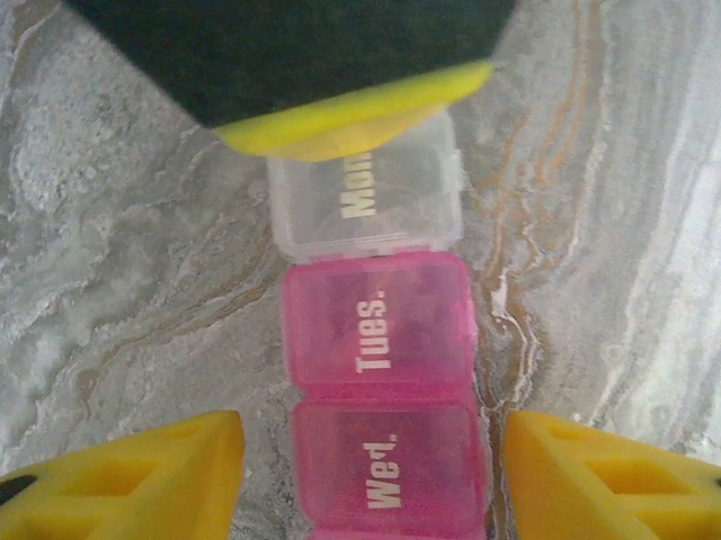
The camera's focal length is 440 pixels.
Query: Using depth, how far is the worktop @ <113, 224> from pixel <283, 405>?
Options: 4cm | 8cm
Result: 8cm
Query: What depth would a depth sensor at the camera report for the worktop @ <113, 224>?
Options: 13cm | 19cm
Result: 13cm
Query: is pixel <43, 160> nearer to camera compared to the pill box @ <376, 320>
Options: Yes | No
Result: No
